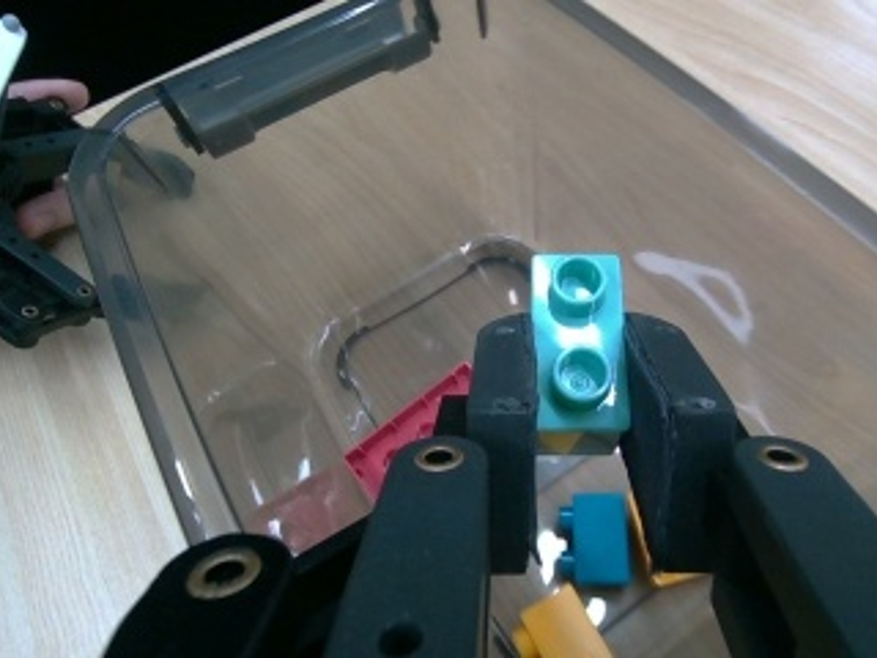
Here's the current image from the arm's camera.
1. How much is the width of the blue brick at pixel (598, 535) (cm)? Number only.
2.2
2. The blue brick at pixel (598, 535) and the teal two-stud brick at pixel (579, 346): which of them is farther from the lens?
blue brick
